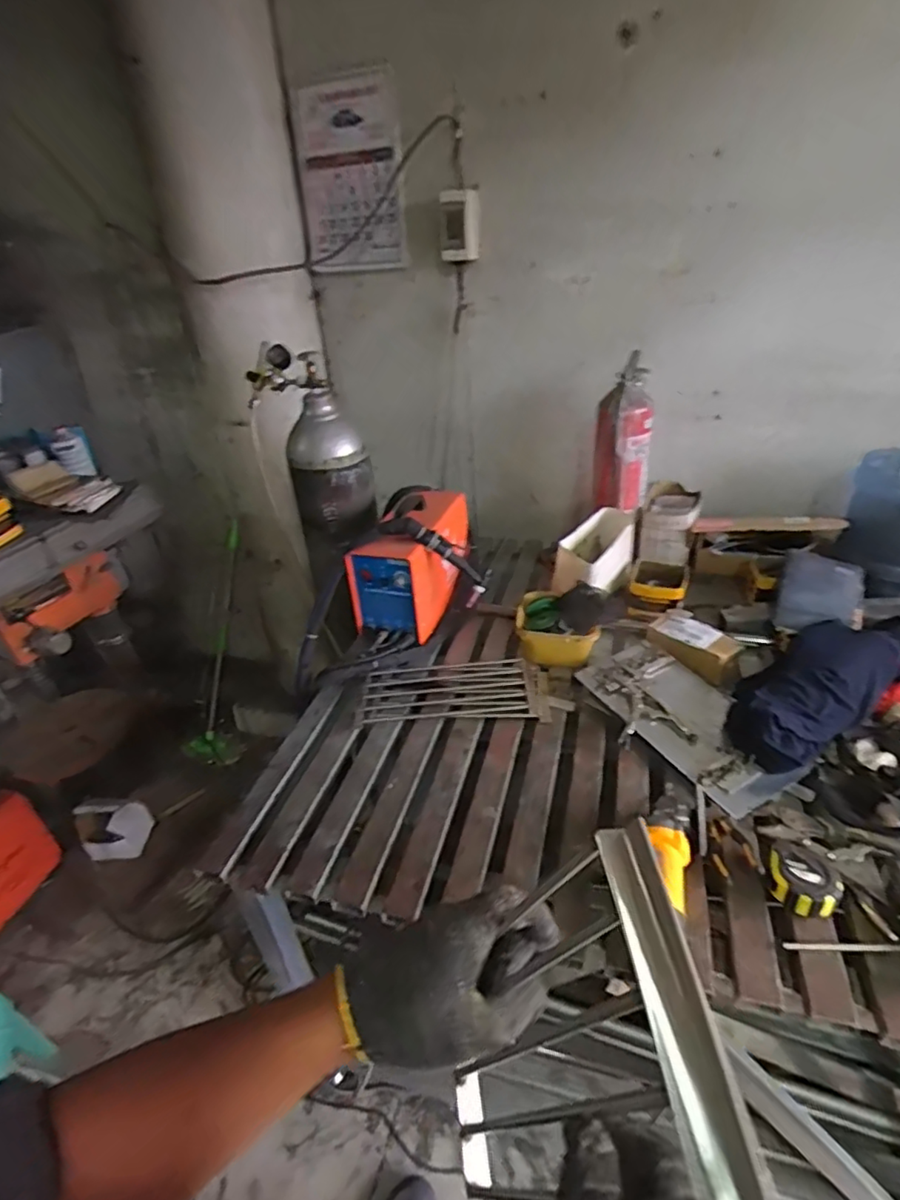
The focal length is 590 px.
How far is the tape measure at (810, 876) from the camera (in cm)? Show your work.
Edges: (769, 883), (843, 883)
Physical span: about 10.0 cm
Apparent span = 843 - 769 = 74 px
Distance from the camera = focal length * physical span / apparent span = 590 * 10.0 / 74 = 79.7 cm
